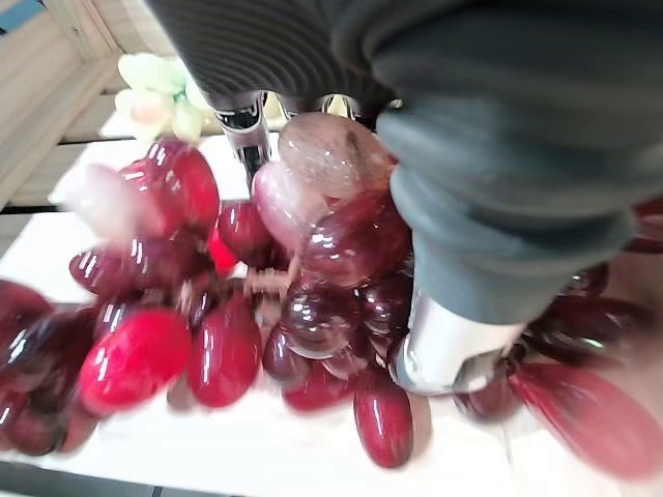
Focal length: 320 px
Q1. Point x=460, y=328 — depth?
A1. 6.4cm

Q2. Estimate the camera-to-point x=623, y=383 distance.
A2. 9.8cm

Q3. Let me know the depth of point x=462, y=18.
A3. 3.6cm

